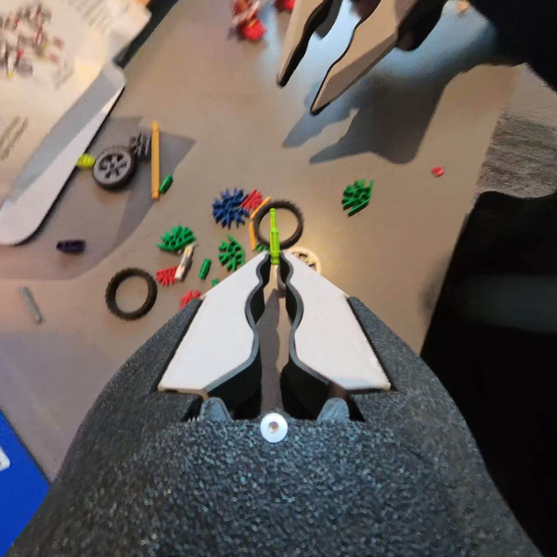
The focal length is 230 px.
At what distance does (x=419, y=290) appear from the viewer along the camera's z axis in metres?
0.185

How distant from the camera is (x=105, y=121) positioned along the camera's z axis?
256mm

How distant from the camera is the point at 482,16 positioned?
240 millimetres

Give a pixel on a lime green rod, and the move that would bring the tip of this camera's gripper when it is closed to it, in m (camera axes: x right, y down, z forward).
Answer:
(273, 238), offset (-0.003, -0.010, -0.001)

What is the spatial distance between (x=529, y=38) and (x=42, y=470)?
55.7cm

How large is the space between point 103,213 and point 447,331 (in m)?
0.337

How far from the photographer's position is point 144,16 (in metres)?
0.160

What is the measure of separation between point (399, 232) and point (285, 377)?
15.1 cm

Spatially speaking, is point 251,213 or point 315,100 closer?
point 315,100

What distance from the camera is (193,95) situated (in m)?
0.253

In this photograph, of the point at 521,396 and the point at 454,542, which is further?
the point at 521,396

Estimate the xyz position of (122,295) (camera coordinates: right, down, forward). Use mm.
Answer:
(-139, 15, 208)

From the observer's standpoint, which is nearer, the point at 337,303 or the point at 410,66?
the point at 337,303

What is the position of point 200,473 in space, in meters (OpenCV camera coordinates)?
(-0.015, 0.037, 0.045)

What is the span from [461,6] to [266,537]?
433 millimetres

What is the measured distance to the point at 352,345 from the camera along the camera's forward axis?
0.247ft

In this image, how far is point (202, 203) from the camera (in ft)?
0.728

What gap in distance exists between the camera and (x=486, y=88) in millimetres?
221
